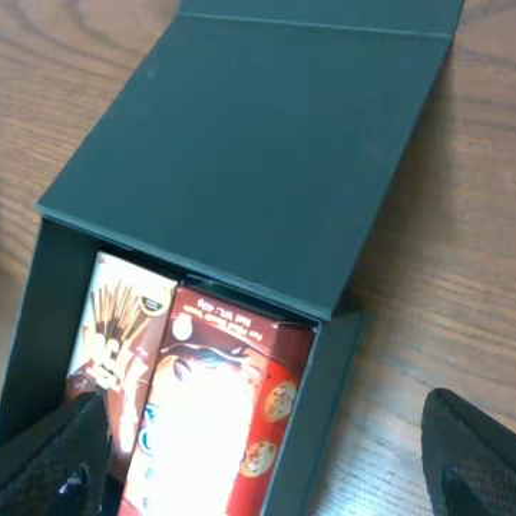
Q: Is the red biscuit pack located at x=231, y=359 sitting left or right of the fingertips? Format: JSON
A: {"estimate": "left"}
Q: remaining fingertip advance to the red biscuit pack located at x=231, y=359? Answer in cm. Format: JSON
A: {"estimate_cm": 11.4}
